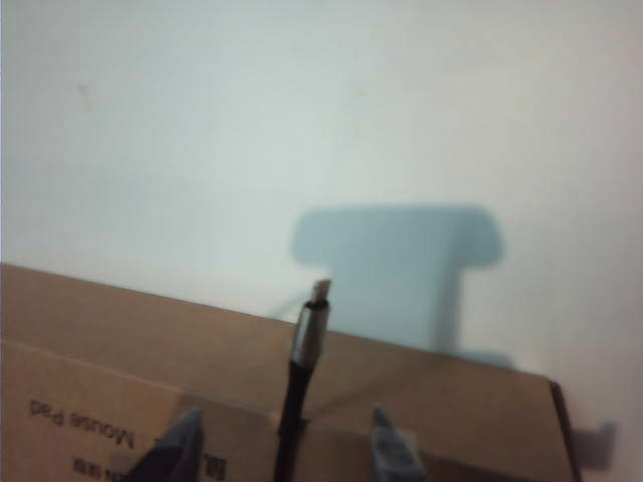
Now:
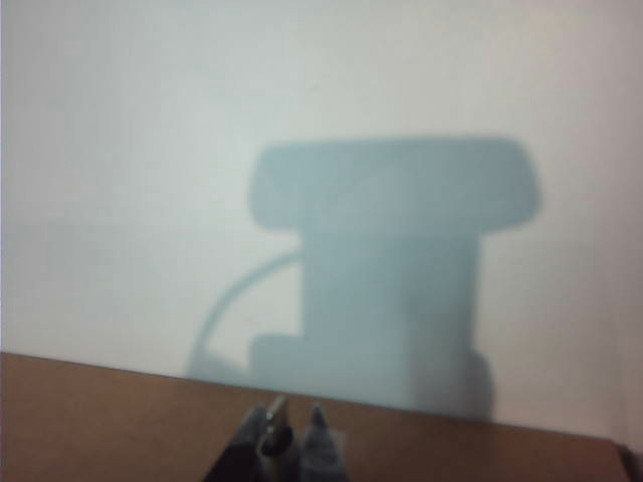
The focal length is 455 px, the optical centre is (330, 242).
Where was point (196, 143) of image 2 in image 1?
[262, 125]
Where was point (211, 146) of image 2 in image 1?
[273, 128]
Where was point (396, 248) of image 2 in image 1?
[402, 218]
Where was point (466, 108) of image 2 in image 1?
[464, 120]
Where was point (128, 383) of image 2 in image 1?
[175, 308]
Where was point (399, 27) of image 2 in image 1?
[423, 58]
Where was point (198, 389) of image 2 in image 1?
[231, 318]
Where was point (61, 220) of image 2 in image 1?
[143, 174]
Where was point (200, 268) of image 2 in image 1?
[248, 222]
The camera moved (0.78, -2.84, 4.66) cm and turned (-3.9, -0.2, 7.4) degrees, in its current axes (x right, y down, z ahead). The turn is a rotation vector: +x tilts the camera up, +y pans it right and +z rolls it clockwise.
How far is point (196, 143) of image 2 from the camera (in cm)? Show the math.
In image 1: (262, 125)
Lens distortion: small
Without the rotation = (262, 125) rotated by (3.9, 0.2, -7.4) degrees = (246, 101)
Parallax in x = 246 - 196 = 50 px
Pixels from centre = 246 - 330 = -84 px
Depth = (focal length * move right - pixels from centre * move ahead) / parallax = (455 * 0.78 - (-84) * 4.66) / 50 = (354.9 - (-391.44)) / 50 = 746.34 / 50 = 14.9 cm
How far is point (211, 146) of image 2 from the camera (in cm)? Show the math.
In image 1: (273, 128)
Lens distortion: small
Without the rotation = (273, 128) rotated by (3.9, 0.2, -7.4) degrees = (257, 103)
Parallax in x = 257 - 211 = 46 px
Pixels from centre = 257 - 330 = -73 px
Depth = (focal length * move right - pixels from centre * move ahead) / parallax = (455 * 0.78 - (-73) * 4.66) / 46 = (354.9 - (-340.18)) / 46 = 695.08 / 46 = 15.1 cm
